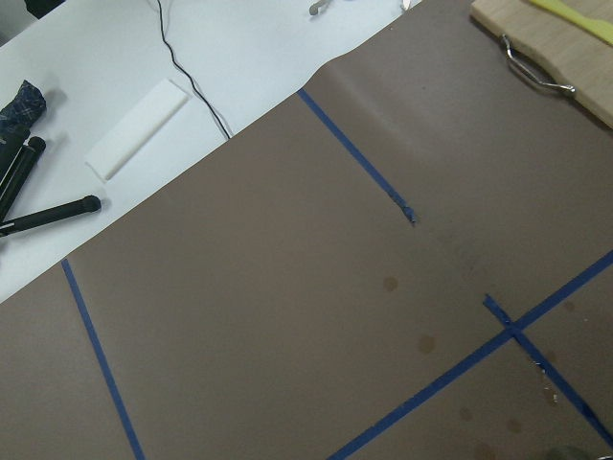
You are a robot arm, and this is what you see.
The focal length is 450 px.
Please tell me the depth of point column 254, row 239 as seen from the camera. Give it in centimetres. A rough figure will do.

55 centimetres

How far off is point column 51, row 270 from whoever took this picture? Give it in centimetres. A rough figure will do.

61 centimetres

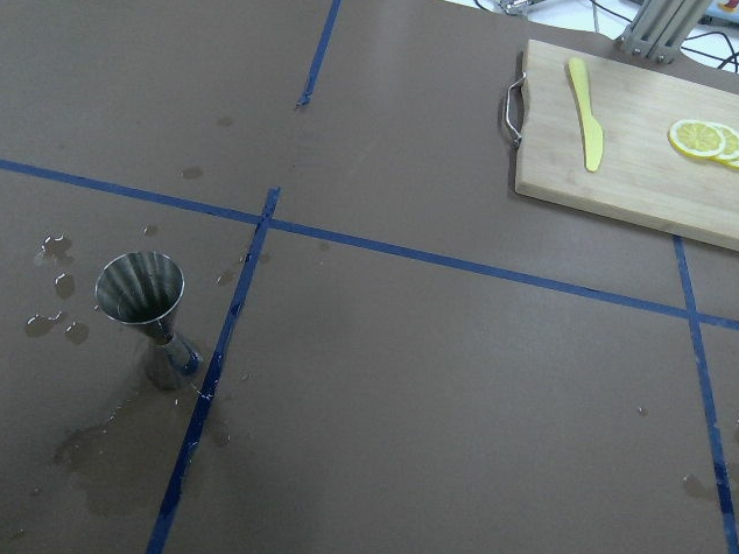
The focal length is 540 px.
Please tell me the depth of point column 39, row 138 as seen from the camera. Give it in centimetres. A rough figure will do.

49 centimetres

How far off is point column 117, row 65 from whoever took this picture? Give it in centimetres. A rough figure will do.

56 centimetres

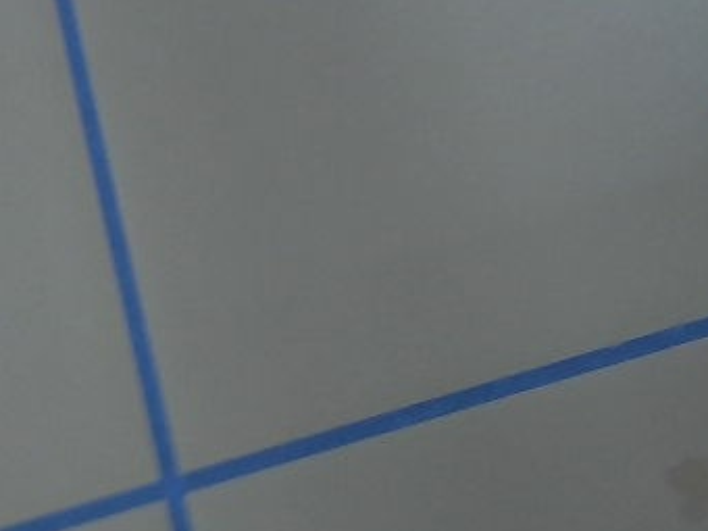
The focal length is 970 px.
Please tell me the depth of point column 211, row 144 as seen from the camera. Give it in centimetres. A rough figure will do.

53 centimetres

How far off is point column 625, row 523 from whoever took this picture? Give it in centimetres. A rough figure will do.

47 centimetres

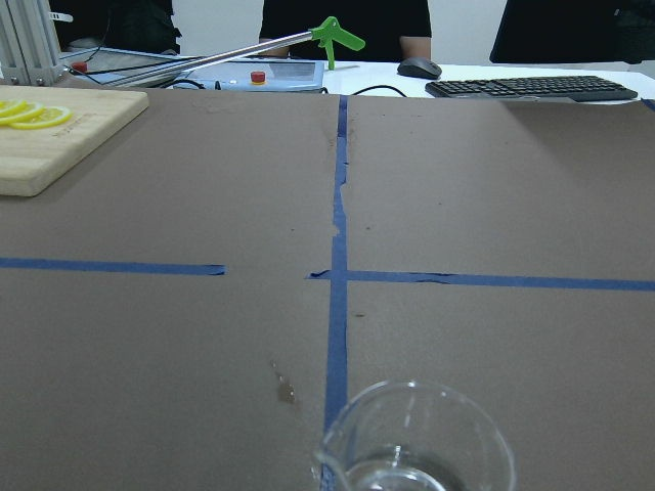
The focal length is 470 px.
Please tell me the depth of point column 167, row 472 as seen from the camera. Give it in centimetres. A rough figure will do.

19 centimetres

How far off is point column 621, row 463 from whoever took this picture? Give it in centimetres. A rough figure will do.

19 centimetres

